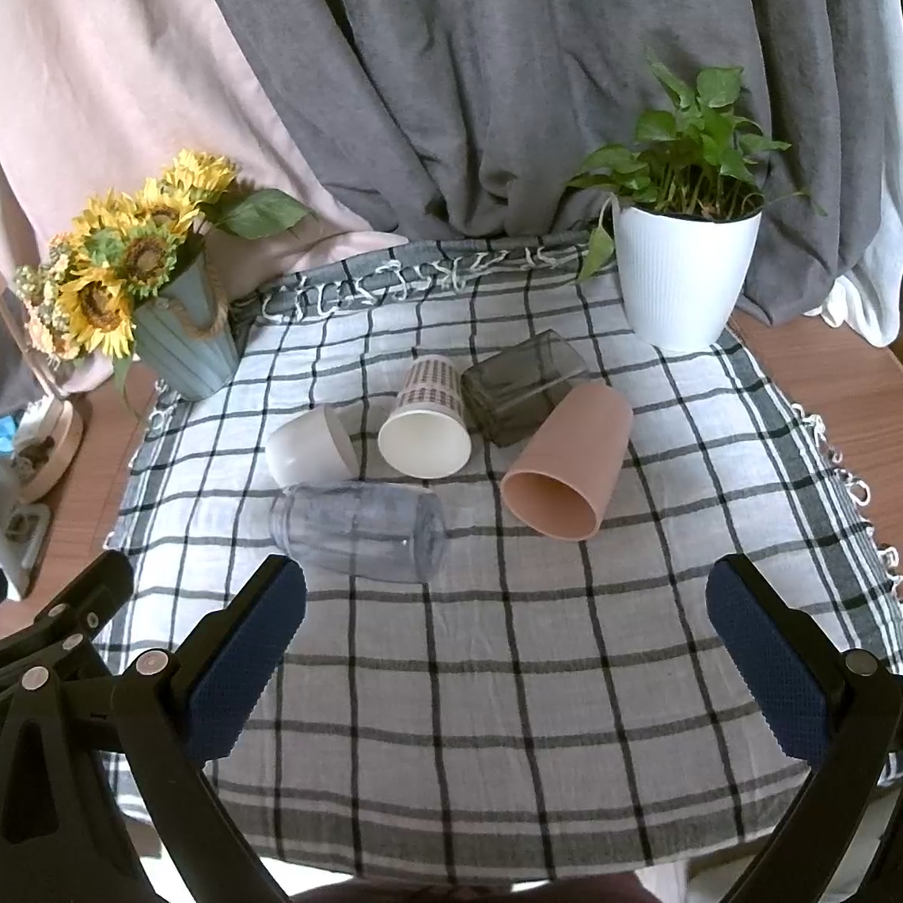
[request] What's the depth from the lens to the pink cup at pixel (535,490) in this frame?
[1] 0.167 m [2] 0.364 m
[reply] 2
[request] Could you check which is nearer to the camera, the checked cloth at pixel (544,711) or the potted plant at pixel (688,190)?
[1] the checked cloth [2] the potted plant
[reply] 1
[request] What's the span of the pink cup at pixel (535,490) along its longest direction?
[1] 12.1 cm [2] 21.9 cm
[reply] 1
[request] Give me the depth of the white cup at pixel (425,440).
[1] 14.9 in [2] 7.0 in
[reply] 1
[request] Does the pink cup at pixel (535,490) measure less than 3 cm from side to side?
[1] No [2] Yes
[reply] 1
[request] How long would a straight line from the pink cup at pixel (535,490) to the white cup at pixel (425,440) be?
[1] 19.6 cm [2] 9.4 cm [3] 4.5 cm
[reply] 2
